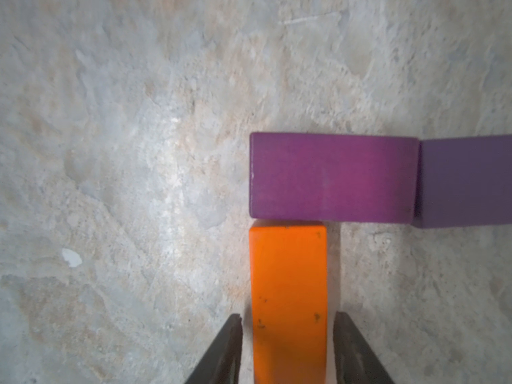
Aim at the orange block at (288,293) image vertical direction: up
